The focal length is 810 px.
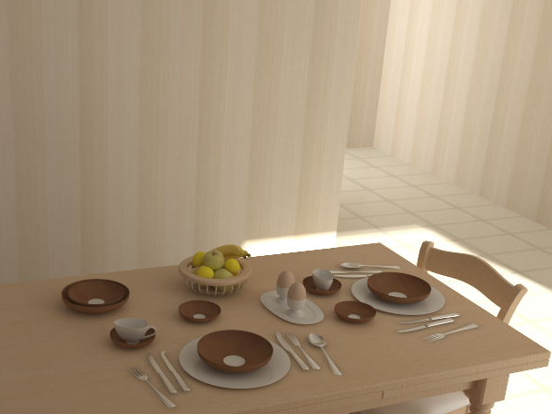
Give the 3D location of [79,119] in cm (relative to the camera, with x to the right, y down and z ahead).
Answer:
(-96, -43, 390)

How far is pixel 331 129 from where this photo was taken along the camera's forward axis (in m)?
4.56

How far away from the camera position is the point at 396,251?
17.1 feet

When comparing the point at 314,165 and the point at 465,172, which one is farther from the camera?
the point at 465,172

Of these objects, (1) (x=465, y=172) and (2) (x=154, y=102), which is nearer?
(2) (x=154, y=102)

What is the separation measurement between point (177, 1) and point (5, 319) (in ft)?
7.06

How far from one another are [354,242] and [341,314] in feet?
9.36

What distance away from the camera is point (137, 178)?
413 centimetres

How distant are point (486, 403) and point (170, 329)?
0.97 meters

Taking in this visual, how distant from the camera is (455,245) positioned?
539cm

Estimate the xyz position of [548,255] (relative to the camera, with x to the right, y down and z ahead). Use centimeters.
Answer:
(176, 32, 534)

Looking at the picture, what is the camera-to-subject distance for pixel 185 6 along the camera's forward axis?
3.97 meters

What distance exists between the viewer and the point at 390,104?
751 cm

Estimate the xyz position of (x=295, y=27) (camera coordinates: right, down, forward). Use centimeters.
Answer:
(10, -93, 427)

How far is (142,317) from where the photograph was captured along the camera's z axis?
235cm

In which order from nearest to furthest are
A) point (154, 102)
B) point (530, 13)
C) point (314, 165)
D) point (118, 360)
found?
point (118, 360) → point (154, 102) → point (314, 165) → point (530, 13)

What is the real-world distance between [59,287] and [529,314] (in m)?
2.85

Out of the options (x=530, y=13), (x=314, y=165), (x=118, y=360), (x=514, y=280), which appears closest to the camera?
(x=118, y=360)

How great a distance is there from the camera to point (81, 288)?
2446mm

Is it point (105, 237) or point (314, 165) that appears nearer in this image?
point (105, 237)

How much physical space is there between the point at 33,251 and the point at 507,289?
238 cm

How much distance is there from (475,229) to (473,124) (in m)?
1.13

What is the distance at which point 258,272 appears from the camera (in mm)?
2736
